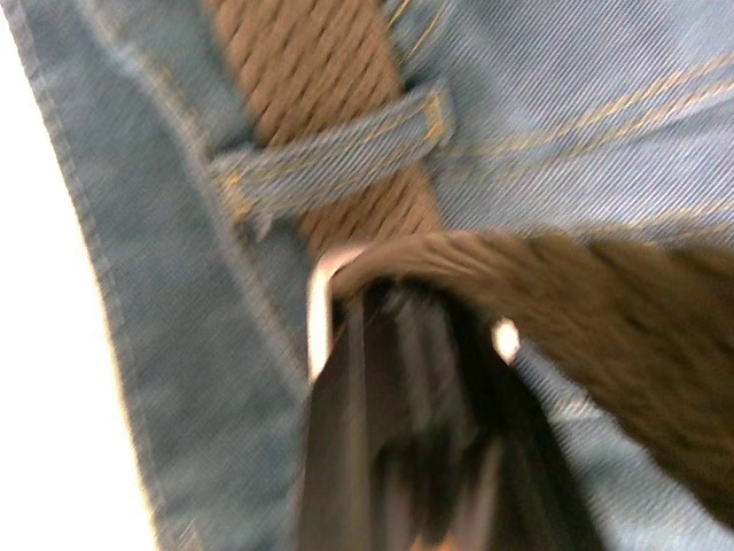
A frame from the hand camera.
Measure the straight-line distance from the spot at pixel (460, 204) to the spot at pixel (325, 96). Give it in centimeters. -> About 5 centimeters apart.
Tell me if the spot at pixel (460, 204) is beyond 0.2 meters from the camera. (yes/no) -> no
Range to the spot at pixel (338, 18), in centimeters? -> The camera is 11 centimeters from the spot at pixel (338, 18).
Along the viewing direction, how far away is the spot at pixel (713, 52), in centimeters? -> About 12 centimeters.
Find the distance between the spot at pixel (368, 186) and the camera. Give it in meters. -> Looks like 0.12 meters.
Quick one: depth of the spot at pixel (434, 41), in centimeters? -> The spot at pixel (434, 41) sits about 12 centimeters away.
